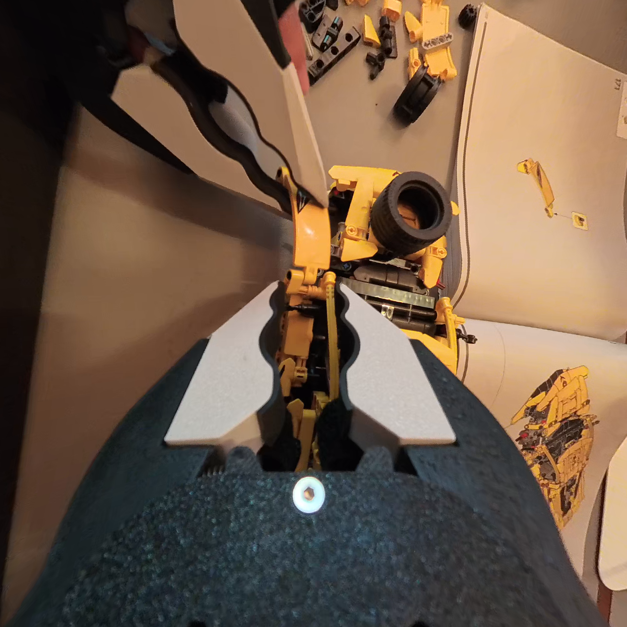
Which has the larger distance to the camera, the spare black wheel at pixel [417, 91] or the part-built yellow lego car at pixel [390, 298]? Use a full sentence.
Seen from the camera, of the spare black wheel at pixel [417, 91] and the part-built yellow lego car at pixel [390, 298] the further one is the spare black wheel.
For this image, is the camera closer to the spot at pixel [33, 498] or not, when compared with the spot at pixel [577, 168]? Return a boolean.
true
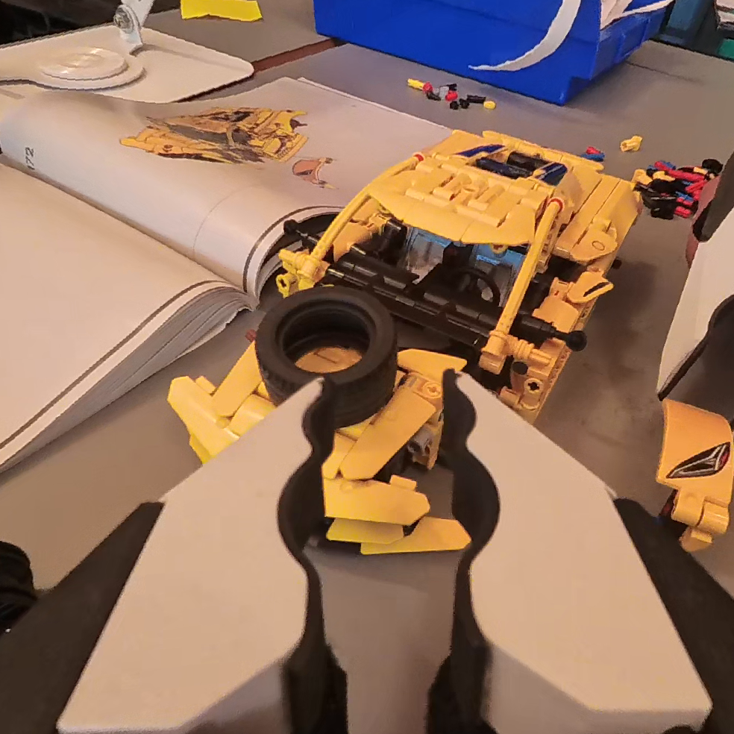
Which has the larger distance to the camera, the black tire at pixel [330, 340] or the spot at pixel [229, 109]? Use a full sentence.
Seen from the camera, of the black tire at pixel [330, 340] and the spot at pixel [229, 109] the further one is the spot at pixel [229, 109].
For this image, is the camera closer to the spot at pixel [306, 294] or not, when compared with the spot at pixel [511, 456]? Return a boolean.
false
